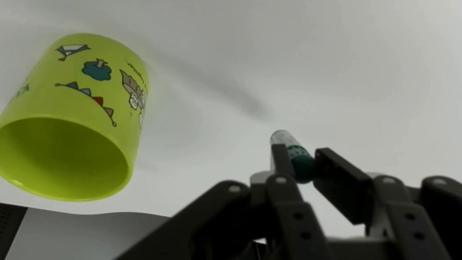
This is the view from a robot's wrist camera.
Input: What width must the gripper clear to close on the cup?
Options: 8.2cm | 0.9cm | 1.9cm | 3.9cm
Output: 8.2cm
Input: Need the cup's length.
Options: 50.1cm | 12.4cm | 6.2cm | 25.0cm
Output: 12.4cm
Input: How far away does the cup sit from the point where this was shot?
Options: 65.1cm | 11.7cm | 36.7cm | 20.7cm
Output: 20.7cm
